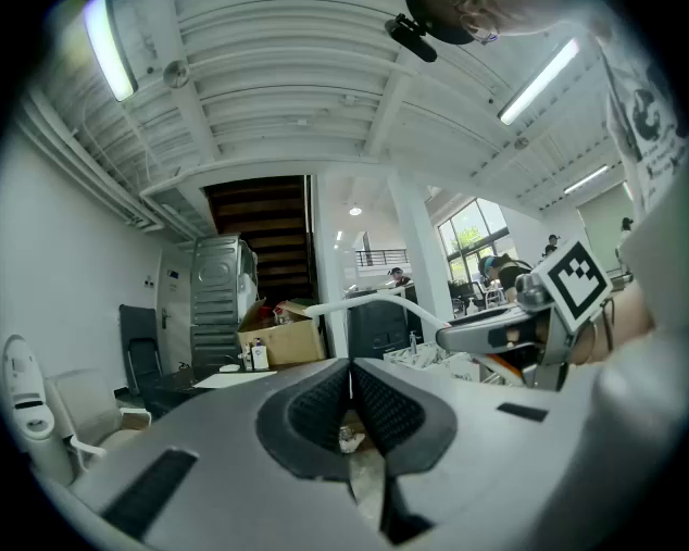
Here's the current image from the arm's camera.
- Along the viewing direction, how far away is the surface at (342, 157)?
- 1.50 meters.
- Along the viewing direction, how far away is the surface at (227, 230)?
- 2.03 meters.
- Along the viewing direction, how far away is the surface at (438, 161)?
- 1.85 meters.
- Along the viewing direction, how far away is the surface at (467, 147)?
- 1.56 meters.
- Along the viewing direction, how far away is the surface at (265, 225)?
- 2.14 meters.
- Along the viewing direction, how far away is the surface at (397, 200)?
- 1.69 meters.
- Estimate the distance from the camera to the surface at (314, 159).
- 1.47 meters.
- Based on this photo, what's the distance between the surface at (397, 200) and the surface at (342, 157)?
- 0.76 meters.
